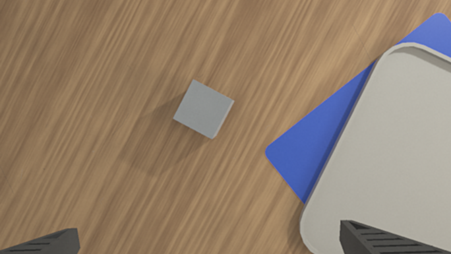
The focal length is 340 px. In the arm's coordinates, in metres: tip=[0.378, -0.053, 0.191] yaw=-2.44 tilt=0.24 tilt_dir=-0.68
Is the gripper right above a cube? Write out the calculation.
Cube: at (203, 109)
Going straight down, the gripper lands at: (238, 144)
Gap right in the picture ≈ -0.035 m
Gap up in the picture ≈ 0.042 m
Picture right, in the arm's axes = (cos(yaw), sin(yaw)) = (cos(-2.44), sin(-2.44)) = (-0.764, -0.645)
Picture up, in the arm's axes = (-sin(yaw), cos(yaw)) = (0.645, -0.764)
Move = gap right × picture right + gap up × picture up = -0.035 × (-0.764, -0.645) + 0.042 × (0.645, -0.764) = (0.054, -0.010) m
New position = tip + move = (0.378, -0.053) + (0.054, -0.010) = (0.432, -0.063) m
Distance to move = √(0.054² + (-0.010)²) = 0.055 m
Lined up (within 0.02 m)? 0.055 ≥ 0.02, so no
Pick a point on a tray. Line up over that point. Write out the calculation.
Tray: at (401, 158)
Going straight down, the gripper lands at: (238, 144)
Gap right in the picture ≈ 0.187 m
Gap up in the picture ≈ -0.020 m
Picture right, in the arm's axes = (cos(yaw), sin(yaw)) = (cos(-2.44), sin(-2.44)) = (-0.764, -0.645)
Picture up, in the arm's axes = (-sin(yaw), cos(yaw)) = (0.645, -0.764)
Move = gap right × picture right + gap up × picture up = 0.187 × (-0.764, -0.645) + (-0.020) × (0.645, -0.764) = (-0.156, -0.105) m
New position = tip + move = (0.378, -0.053) + (-0.156, -0.105) = (0.222, -0.158) m
Distance to move = √((-0.156)² + (-0.105)²) = 0.188 m
Lined up to begin with (within 0.02 m)? 0.188 ≥ 0.02, so no
